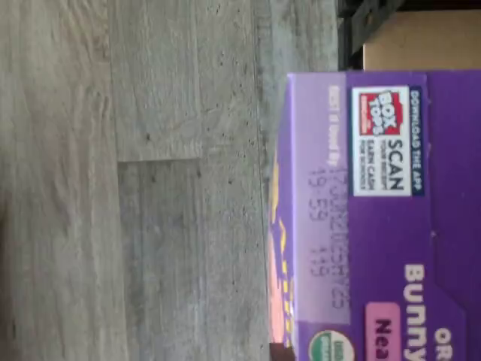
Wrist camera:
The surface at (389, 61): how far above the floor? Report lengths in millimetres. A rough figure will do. 74 mm.
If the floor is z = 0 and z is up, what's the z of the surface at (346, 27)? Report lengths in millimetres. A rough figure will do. 25 mm.
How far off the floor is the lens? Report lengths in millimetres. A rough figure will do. 456 mm.
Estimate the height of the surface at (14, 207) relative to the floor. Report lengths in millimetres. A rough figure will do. 0 mm.
